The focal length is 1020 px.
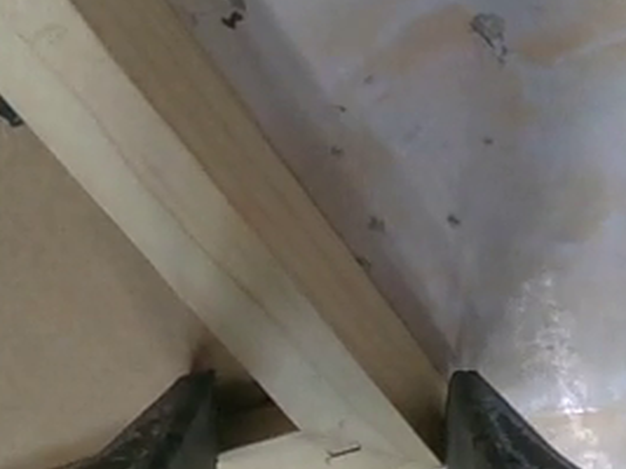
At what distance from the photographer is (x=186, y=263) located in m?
0.132

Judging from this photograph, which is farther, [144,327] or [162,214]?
[144,327]

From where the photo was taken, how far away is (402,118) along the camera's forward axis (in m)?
0.124

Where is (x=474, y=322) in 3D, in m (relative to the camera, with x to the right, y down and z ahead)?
(0.023, 0.013, 0.144)

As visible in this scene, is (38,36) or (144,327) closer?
(38,36)

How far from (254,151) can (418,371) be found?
1.71 inches

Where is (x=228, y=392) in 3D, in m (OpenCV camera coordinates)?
(-0.013, 0.024, 0.156)

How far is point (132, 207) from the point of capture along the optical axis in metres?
0.128

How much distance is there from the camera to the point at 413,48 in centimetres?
11.7

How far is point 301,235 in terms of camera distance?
132 millimetres

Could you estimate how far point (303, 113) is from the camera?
0.412 feet

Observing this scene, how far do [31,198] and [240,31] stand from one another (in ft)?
0.129

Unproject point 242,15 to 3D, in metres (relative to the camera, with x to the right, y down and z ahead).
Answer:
(-0.008, -0.025, 0.118)

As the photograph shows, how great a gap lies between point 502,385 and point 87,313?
0.063 metres

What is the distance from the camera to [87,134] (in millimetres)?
122

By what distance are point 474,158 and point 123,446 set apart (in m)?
0.054

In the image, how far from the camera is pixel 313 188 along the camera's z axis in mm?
133

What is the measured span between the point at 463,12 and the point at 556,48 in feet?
0.038

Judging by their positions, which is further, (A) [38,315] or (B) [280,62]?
(A) [38,315]

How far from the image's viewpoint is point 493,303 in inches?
5.55
